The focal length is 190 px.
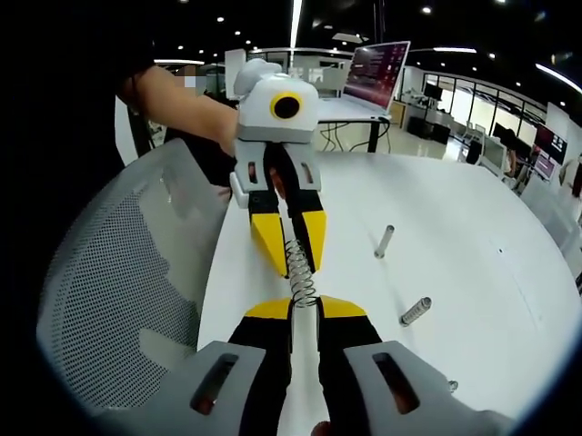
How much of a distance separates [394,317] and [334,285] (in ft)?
0.30

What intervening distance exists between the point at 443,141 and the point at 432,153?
52.58 inches

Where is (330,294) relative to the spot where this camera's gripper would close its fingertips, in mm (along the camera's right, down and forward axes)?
(36, 40, 102)

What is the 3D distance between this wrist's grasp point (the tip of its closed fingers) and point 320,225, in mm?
63

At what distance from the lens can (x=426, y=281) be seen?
231mm

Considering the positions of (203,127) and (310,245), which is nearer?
(310,245)

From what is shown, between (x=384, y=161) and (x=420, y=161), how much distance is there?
18.6 cm

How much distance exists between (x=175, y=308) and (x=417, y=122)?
17.505ft

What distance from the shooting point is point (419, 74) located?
3873 millimetres

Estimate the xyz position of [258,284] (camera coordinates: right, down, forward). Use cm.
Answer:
(-5.3, 9.2, 23.8)

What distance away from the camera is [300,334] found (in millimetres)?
186

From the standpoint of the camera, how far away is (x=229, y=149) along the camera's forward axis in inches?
8.48

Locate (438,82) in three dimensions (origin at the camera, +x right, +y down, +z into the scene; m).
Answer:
(4.254, -4.034, 3.596)

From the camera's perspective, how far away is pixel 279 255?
0.442ft

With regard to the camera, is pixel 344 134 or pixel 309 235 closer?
pixel 309 235

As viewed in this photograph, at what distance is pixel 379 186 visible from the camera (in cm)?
44.0

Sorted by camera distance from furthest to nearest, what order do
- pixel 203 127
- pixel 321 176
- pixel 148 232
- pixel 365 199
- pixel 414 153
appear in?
pixel 414 153, pixel 321 176, pixel 365 199, pixel 203 127, pixel 148 232

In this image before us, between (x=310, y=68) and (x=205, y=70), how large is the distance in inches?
117.47

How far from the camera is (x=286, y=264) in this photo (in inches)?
5.35

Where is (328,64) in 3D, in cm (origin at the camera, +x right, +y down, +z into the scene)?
(86.2, -433.5, 424.8)

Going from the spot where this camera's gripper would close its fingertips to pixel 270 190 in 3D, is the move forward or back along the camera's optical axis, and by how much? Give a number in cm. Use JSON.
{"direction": "forward", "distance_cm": 3.5}

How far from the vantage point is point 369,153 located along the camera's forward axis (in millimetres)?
618

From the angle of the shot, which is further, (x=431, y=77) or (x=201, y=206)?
(x=431, y=77)

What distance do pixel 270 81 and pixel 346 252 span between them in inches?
9.68

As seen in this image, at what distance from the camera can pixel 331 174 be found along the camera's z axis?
48.0cm

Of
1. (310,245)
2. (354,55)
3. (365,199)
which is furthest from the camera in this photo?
(354,55)

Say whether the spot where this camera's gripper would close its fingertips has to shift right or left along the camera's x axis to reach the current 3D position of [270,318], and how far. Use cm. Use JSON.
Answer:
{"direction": "left", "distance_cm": 1.8}
